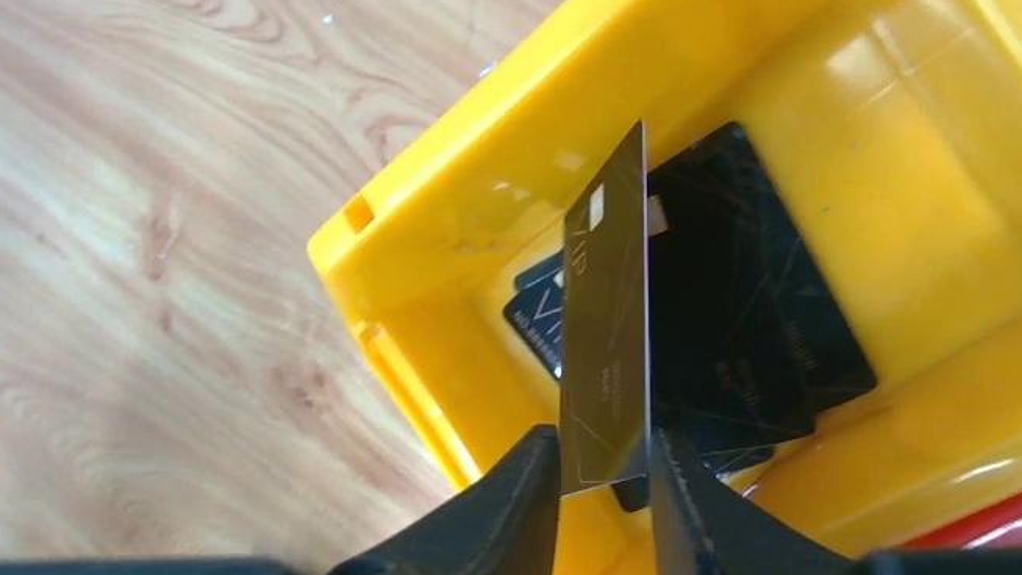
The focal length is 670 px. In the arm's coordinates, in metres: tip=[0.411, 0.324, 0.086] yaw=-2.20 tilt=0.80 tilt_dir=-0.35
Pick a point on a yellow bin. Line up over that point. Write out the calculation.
Yellow bin: pixel (955, 194)
Where the gripper would land: (649, 397)
Offset right in the image ≈ 0.084 m
Offset up in the image ≈ 0.058 m
Image right, in the arm's axes = (cos(yaw), sin(yaw)) = (cos(-2.20), sin(-2.20)) = (-0.589, -0.808)
Image up, in the arm's axes = (-sin(yaw), cos(yaw)) = (0.808, -0.589)
Move = offset right × image right + offset up × image up = 0.084 × (-0.589, -0.808) + 0.058 × (0.808, -0.589) = (-0.003, -0.102) m
New position = tip + move = (0.411, 0.324) + (-0.003, -0.102) = (0.408, 0.222) m
Distance to move = √((-0.003)² + (-0.102)²) = 0.102 m
Already lined up (within 0.02 m)? 0.102 ≥ 0.02, so no
